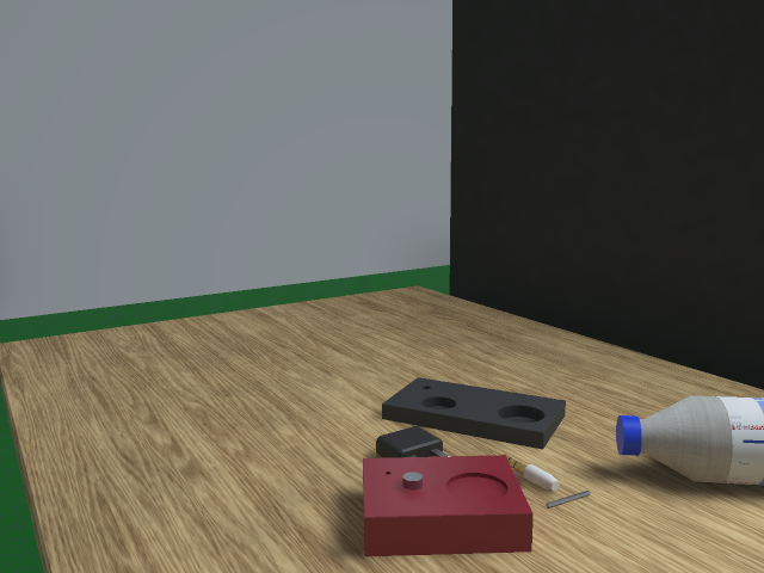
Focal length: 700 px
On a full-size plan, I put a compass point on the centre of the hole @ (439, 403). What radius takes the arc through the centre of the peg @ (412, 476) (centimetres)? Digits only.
18.4
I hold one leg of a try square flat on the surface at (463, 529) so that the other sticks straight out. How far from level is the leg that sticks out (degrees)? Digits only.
0
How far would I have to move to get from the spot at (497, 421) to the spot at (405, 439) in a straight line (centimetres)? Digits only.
9.0
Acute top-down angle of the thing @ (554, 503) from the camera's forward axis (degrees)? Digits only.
62
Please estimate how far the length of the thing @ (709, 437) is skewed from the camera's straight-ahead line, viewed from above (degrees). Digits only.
82
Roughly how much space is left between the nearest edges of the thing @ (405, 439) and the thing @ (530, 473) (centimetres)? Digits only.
4.1
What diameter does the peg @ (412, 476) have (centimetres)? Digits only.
1.3
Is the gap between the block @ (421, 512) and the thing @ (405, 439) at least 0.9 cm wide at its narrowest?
yes
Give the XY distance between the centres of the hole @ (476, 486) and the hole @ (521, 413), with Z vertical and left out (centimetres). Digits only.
16.8
